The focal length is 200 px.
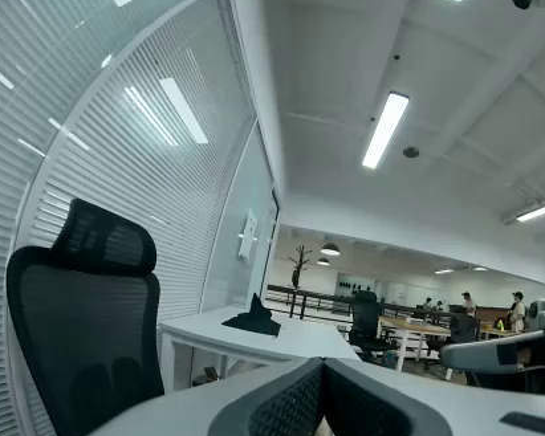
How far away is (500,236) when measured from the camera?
283.5 cm

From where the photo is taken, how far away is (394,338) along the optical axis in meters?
2.676

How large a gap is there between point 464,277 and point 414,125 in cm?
430.8

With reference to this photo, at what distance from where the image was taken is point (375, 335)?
254.2 cm

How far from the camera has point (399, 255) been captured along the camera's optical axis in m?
4.120

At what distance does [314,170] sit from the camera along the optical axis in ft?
12.848

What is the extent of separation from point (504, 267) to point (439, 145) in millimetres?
3578

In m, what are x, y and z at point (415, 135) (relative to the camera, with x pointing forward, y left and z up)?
(2.600, -2.125, 1.408)

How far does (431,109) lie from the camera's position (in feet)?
6.909

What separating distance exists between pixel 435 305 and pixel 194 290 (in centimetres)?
538.3

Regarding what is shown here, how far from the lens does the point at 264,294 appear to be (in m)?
3.389

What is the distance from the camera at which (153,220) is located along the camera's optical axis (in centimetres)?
88.3

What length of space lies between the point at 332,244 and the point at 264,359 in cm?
409.1

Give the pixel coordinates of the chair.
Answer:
[85,320]

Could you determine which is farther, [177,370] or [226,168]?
[226,168]

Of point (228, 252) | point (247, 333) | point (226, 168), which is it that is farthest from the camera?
point (228, 252)

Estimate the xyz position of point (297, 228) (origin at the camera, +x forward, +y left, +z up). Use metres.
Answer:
(3.730, -0.461, -0.191)

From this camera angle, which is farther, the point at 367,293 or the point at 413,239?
the point at 413,239
